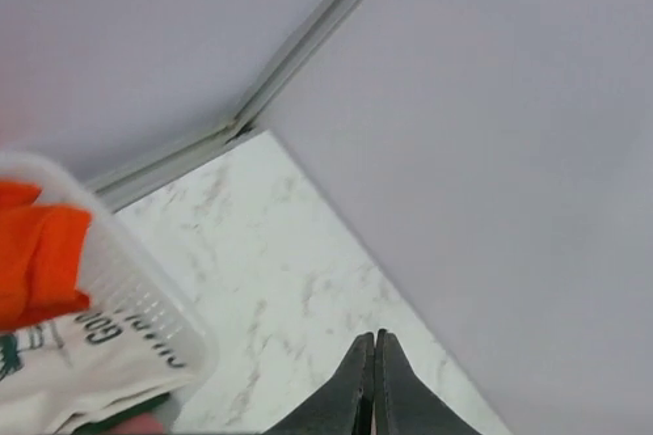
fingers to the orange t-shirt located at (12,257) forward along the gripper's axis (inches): 7.1
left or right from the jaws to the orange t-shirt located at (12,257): left
